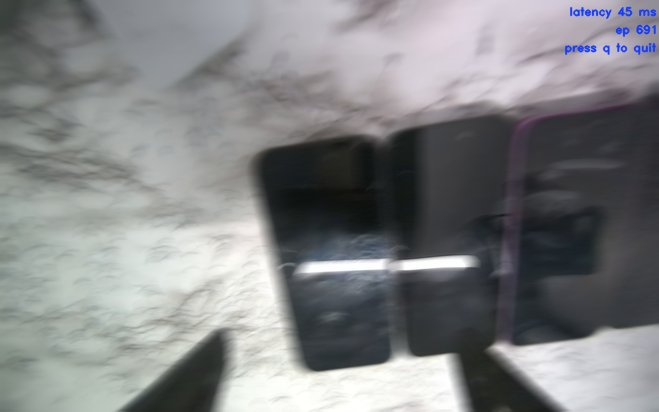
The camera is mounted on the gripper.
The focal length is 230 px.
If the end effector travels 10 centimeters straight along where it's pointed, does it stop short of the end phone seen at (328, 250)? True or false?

False

